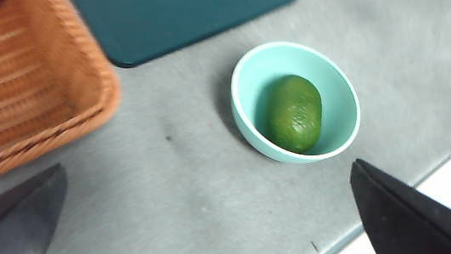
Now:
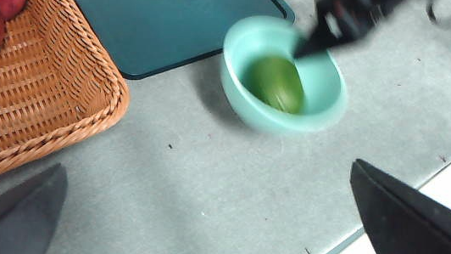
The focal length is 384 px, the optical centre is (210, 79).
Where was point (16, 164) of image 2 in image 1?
[2, 170]
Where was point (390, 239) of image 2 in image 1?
on the gripper
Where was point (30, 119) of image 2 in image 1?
[20, 116]
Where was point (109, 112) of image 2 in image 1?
[98, 110]
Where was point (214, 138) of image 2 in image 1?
[215, 127]
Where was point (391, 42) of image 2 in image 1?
[403, 13]
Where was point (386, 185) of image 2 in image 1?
on the gripper
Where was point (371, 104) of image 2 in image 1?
[382, 82]
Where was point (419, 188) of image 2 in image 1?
[431, 171]
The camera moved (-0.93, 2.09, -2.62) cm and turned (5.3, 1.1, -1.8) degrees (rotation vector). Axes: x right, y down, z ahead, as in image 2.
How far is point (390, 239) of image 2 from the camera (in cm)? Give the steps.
In image 1: it moves with the camera, so can't triangulate
Depth by eye ≈ 9.9 cm
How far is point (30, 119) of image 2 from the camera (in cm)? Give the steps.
In image 1: (20, 116)
Lens distortion: small
Without the rotation = (20, 116) rotated by (-5.3, -1.1, 1.8) degrees = (7, 147)
Shift in y = 147 - 119 = 28 px
Pixels from centre = 147 - 79 = 68 px
Depth = (focal length · move down - pixels from centre · move ahead) / shift = (384 · 2.09 - 68 · (-2.62)) / 28 = (802.56 - (-178.16)) / 28 = 980.72 / 28 = 35.0 cm
